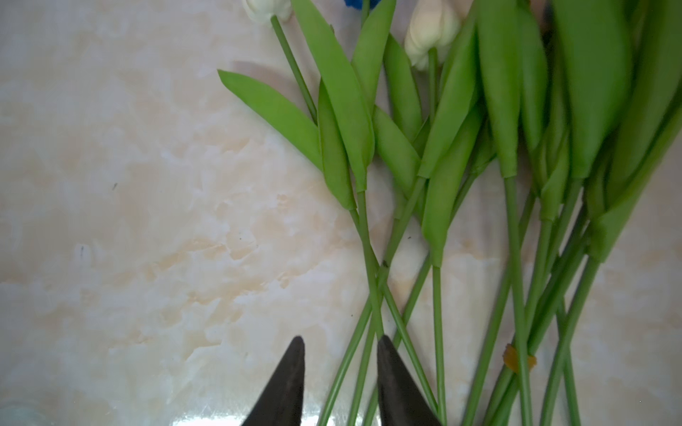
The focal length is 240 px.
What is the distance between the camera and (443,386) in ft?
0.49

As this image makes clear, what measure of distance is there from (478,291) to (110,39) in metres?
0.31

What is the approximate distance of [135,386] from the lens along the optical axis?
0.524ft

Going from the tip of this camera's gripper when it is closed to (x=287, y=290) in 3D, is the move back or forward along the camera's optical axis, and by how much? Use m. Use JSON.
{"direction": "forward", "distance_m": 0.065}

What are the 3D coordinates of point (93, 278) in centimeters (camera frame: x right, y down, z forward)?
(-17.0, 4.1, 16.5)

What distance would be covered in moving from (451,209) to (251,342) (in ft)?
0.49

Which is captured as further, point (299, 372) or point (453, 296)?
point (453, 296)

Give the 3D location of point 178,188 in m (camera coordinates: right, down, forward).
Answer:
(-0.112, -0.017, 0.166)

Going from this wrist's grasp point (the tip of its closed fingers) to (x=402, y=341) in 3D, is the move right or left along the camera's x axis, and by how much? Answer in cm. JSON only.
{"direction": "right", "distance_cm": 4.2}

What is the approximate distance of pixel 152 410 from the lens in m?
0.16

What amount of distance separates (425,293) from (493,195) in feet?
0.25

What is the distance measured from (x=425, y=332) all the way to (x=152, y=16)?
0.928ft

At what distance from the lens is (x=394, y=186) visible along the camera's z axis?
0.525 ft

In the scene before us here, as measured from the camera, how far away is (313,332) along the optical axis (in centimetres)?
15.7

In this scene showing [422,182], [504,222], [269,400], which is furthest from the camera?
[504,222]

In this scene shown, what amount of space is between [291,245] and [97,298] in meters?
0.14

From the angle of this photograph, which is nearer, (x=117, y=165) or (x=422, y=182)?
(x=422, y=182)

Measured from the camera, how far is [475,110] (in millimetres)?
136

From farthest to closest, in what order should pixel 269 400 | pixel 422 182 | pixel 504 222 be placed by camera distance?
pixel 504 222 → pixel 422 182 → pixel 269 400

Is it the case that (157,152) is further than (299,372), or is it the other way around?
(157,152)

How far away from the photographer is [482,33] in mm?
119

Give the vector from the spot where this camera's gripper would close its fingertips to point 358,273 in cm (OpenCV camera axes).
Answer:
(1.4, -1.4, 6.4)

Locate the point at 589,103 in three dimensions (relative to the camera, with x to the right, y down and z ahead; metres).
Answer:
(0.116, -0.048, 0.110)

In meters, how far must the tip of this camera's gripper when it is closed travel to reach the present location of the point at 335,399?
0.09

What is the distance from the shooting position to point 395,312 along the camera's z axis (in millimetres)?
150

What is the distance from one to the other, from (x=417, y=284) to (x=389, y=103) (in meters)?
0.11

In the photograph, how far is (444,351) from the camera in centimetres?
15.4
